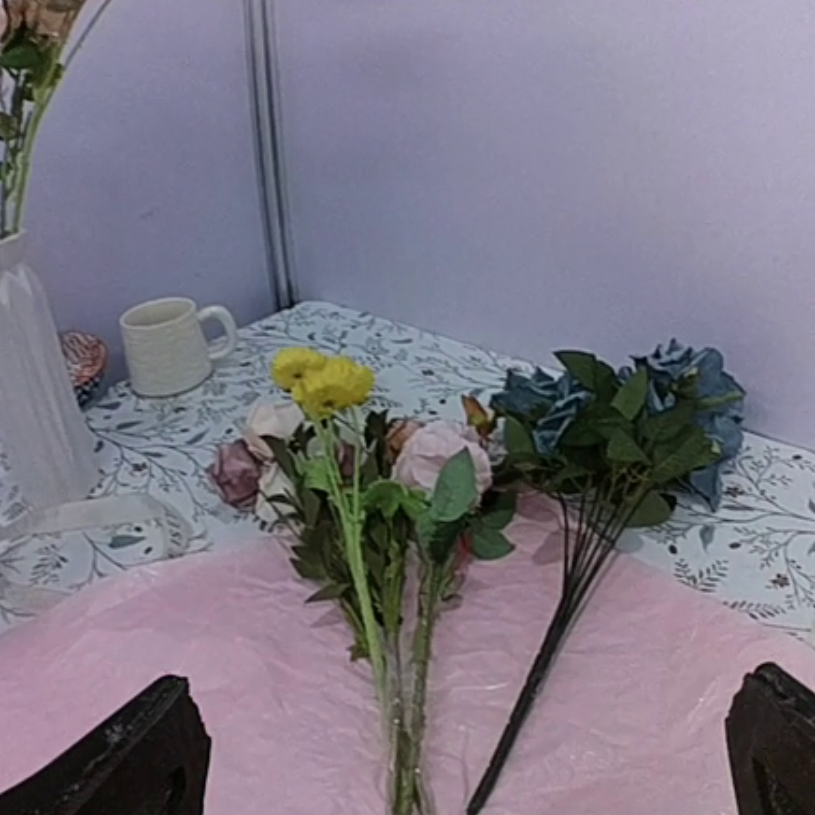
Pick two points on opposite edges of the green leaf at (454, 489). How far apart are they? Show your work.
Physical size ≈ 4.3 cm
Opposite edges: (454, 457), (454, 520)
Size in pixels = 520 − 457 = 63 px
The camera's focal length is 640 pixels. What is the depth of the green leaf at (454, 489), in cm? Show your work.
Distance from the camera = focal length × physical size ÷ size in pixels = 640 × 4.3 ÷ 63 = 43.7 cm
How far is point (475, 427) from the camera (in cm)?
52.2
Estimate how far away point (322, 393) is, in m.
0.54
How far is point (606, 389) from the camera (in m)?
0.49
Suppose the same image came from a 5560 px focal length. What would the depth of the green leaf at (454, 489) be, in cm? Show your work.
Distance from the camera = focal length × physical size ÷ size in pixels = 5560 × 4.3 ÷ 63 = 379.5 cm
